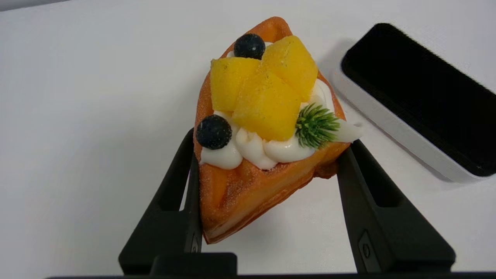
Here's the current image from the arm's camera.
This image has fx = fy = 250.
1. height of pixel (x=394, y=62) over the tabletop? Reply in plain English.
Its height is 30 millimetres.
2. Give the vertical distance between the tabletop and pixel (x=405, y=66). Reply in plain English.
Its height is 31 millimetres.
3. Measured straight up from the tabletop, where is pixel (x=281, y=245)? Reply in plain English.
It's 0 millimetres up.
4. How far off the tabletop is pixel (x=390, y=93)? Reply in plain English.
Its height is 28 millimetres.
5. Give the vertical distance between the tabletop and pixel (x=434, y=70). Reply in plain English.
It's 31 millimetres up.
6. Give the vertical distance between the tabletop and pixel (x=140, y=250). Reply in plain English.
Its height is 110 millimetres.
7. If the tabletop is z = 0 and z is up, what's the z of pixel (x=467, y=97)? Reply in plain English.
Its height is 31 millimetres.
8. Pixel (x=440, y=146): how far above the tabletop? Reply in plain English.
It's 25 millimetres up.
